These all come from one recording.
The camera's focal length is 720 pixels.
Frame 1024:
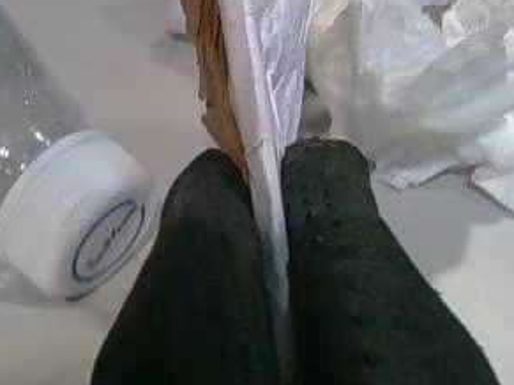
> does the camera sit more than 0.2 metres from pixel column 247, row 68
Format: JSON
{"answer": false}
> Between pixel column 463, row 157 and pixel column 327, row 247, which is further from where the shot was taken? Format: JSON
{"answer": "pixel column 463, row 157"}
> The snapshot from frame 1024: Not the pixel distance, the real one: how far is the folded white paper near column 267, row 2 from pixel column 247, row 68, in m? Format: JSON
{"answer_m": 0.013}
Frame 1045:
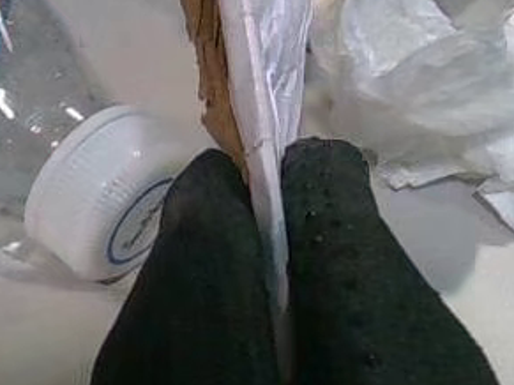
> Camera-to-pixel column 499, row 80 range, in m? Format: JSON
{"answer_m": 0.135}
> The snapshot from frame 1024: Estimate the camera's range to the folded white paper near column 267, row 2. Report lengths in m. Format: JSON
{"answer_m": 0.092}
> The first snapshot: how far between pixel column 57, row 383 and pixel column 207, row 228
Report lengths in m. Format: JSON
{"answer_m": 0.074}
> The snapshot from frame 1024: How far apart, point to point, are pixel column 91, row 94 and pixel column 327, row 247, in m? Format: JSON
{"answer_m": 0.138}
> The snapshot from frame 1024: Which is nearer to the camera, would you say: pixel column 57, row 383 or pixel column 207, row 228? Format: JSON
{"answer": "pixel column 207, row 228"}
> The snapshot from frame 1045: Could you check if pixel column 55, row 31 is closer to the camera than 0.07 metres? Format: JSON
{"answer": false}
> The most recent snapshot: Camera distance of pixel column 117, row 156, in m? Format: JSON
{"answer_m": 0.125}
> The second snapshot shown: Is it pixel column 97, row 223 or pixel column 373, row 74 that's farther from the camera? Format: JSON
{"answer": "pixel column 373, row 74"}
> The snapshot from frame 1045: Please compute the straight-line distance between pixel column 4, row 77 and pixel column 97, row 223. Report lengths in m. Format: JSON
{"answer_m": 0.036}
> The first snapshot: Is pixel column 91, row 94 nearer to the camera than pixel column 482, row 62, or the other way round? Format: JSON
{"answer": "pixel column 482, row 62"}
